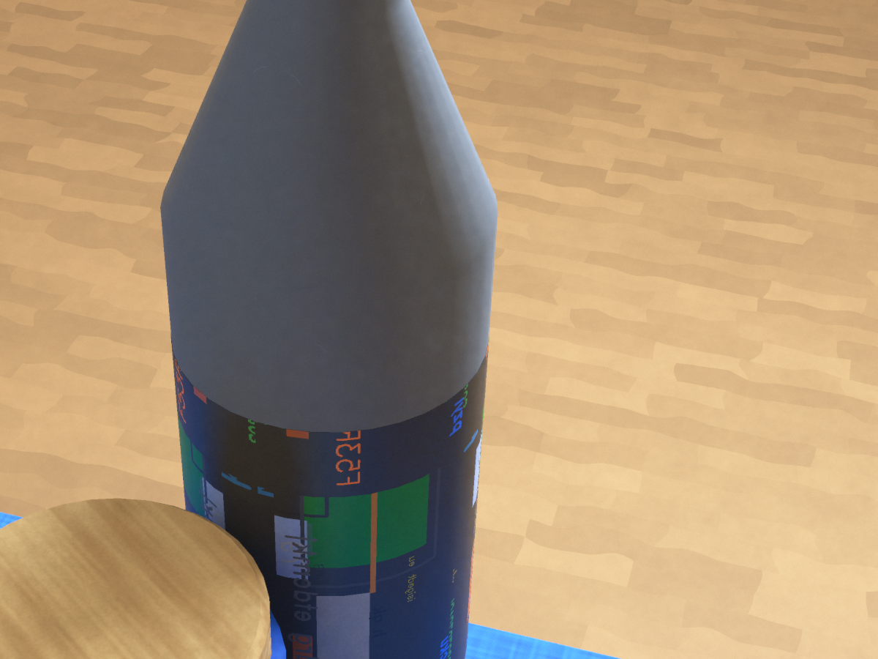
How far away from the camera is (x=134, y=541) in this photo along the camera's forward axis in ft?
1.156

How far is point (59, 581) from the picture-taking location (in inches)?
13.46

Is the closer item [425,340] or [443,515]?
[425,340]

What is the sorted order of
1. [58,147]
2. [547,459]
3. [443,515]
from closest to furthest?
[443,515] → [547,459] → [58,147]

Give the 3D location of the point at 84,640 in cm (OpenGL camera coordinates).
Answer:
(-7.6, -6.7, -32.9)

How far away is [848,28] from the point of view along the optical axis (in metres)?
2.644

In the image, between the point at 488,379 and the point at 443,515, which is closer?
the point at 443,515

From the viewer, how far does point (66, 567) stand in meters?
0.345

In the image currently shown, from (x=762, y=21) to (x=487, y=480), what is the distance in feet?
4.226

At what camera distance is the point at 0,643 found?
1.072 ft

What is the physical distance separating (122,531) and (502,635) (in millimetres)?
173

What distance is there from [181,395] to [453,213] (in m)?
0.083

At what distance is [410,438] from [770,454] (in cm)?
146.2

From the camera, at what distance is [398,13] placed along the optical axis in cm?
31.1

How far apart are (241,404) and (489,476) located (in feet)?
4.517

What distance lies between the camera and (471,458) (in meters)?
0.374

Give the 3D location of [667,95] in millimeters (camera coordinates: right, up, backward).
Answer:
(362, 370, -2427)

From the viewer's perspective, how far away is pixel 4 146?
2.226 meters

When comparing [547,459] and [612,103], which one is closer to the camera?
[547,459]

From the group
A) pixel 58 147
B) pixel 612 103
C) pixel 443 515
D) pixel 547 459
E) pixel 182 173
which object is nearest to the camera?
pixel 182 173

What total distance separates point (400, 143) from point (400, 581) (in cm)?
11.6

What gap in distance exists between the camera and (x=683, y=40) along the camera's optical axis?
258.4 cm

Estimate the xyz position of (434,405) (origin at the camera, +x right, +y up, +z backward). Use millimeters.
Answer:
(-1, -17, -346)
